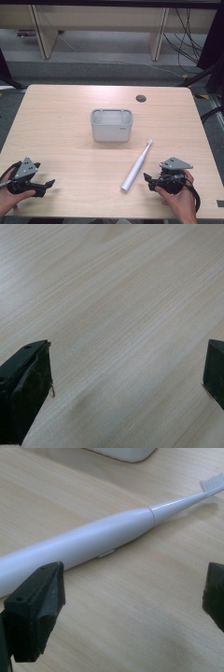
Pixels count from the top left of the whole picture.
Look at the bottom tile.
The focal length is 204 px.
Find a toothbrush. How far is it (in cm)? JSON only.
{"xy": [57, 548], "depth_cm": 13.8}
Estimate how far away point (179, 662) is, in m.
0.118
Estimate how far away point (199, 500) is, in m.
0.173
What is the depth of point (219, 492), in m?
0.194
